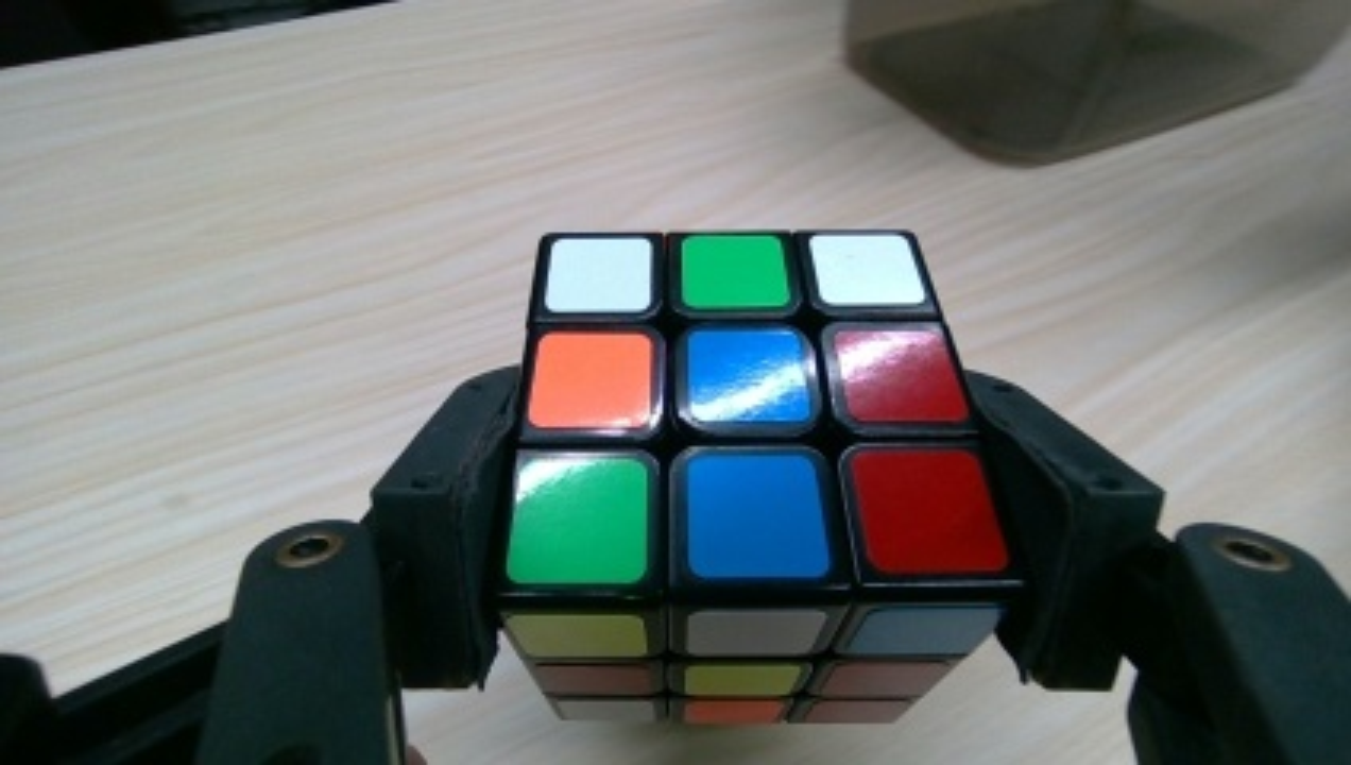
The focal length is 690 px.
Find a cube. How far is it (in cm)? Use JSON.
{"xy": [756, 578], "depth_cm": 6.7}
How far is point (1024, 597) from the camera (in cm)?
6.9
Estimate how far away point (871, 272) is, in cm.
9.0
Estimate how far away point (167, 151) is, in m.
0.281
